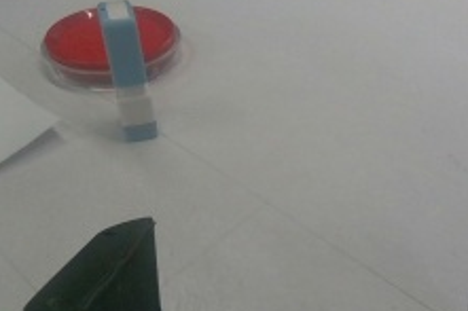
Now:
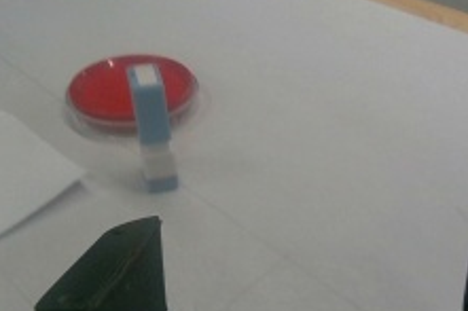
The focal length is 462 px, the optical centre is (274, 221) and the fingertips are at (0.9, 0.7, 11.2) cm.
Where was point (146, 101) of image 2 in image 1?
[116, 37]
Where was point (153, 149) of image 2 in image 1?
[128, 92]
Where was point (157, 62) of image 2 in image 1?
[134, 7]
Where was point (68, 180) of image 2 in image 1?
[42, 129]
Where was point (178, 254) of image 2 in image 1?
[156, 201]
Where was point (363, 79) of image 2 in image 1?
[354, 31]
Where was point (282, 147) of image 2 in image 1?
[267, 96]
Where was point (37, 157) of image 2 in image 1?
[10, 107]
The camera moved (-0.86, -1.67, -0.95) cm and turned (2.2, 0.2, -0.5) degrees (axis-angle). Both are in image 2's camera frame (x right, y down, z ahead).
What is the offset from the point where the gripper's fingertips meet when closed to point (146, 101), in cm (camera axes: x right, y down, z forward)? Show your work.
Match in image 1: (116, 37)
Lens distortion: small
Corrected for the turn = (116, 37) rotated by (-2.2, -0.2, 0.5) degrees = (118, 56)
Disparity in y = 56 − 101 = -45 px
Pixels from centre = 56 − 221 = -165 px
Depth = (focal length × move down − pixels from centre × move ahead) ÷ disparity = (462 × (-1.67) − (-165) × (-0.95)) ÷ (-45) = (-771.54 − 156.75) ÷ (-45) = -928.29 ÷ (-45) = 20.6 cm
Right of the camera = (x − centre x) × depth ÷ focal length = (146 − 274) × 20.6 ÷ 462 = -5.7 cm
Down from the camera = (y − centre y) × depth ÷ focal length = (101 − 221) × 20.6 ÷ 462 = -5.4 cm
From the fingertips = (right, down, depth) − fingertips = (-5.7, -5.4, 20.6) − (0.9, 0.7, 11.2) = (-6.6, -6.1, 9.4) cm
Is that point where the fingertips would close? no
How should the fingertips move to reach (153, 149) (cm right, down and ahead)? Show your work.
Match in image 1: (128, 92)
Lens distortion: small
Corrected for the turn = (128, 92) rotated by (-2.2, -0.2, 0.5) degrees = (129, 110)
Disparity in y = 110 − 149 = -39 px
Pixels from centre = 110 − 221 = -111 px
Depth = (focal length × move down − pixels from centre × move ahead) ÷ disparity = (462 × (-1.67) − (-111) × (-0.95)) ÷ (-39) = (-771.54 − 105.45) ÷ (-39) = -876.99 ÷ (-39) = 22.5 cm
Right of the camera = (x − centre x) × depth ÷ focal length = (153 − 274) × 22.5 ÷ 462 = -5.9 cm
Down from the camera = (y − centre y) × depth ÷ focal length = (149 − 221) × 22.5 ÷ 462 = -3.5 cm
From the fingertips = (right, down, depth) − fingertips = (-5.9, -3.5, 22.5) − (0.9, 0.7, 11.2) = (-6.8, -4.2, 11.3) cm
Is that point where the fingertips would close? no
